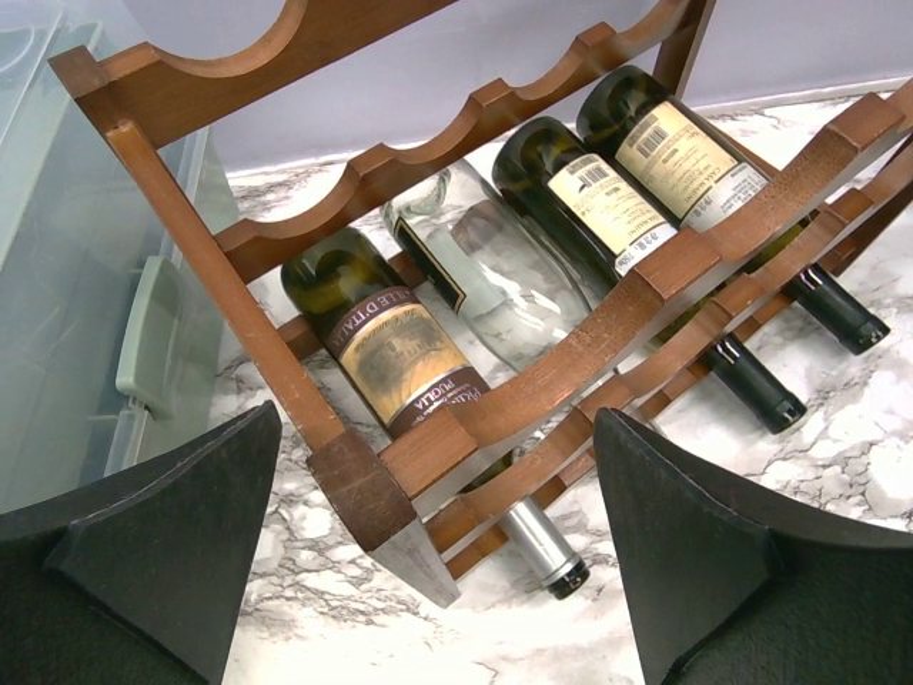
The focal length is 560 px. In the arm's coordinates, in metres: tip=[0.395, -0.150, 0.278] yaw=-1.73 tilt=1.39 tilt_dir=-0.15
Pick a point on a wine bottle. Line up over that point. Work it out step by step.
Wine bottle: at (490, 270)
Going straight down, the gripper lands at: (437, 429)
Offset right in the picture ≈ 0.023 m
Offset up in the picture ≈ 0.186 m
Picture right, in the arm's axes = (cos(yaw), sin(yaw)) = (cos(-1.73), sin(-1.73)) = (-0.159, -0.987)
Picture up, in the arm's axes = (-sin(yaw), cos(yaw)) = (0.987, -0.159)
Move = offset right × picture right + offset up × picture up = 0.023 × (-0.159, -0.987) + 0.186 × (0.987, -0.159) = (0.180, -0.052) m
New position = tip + move = (0.395, -0.150) + (0.180, -0.052) = (0.575, -0.202) m
Length of the move = √(0.180² + (-0.052)²) = 0.187 m
Lined up before the move (within 0.02 m)? 0.187 ≥ 0.02, so no
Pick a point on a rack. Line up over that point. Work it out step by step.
Rack: at (144, 96)
Going straight down, the gripper lands at: (437, 429)
Offset right in the picture ≈ -0.122 m
Offset up in the picture ≈ 0.144 m
Picture right, in the arm's axes = (cos(yaw), sin(yaw)) = (cos(-1.73), sin(-1.73)) = (-0.159, -0.987)
Picture up, in the arm's axes = (-sin(yaw), cos(yaw)) = (0.987, -0.159)
Move = offset right × picture right + offset up × picture up = -0.122 × (-0.159, -0.987) + 0.144 × (0.987, -0.159) = (0.162, 0.098) m
New position = tip + move = (0.395, -0.150) + (0.162, 0.098) = (0.557, -0.052) m
Length of the move = √(0.162² + 0.098²) = 0.189 m
Lined up before the move (within 0.02 m)? 0.189 ≥ 0.02, so no
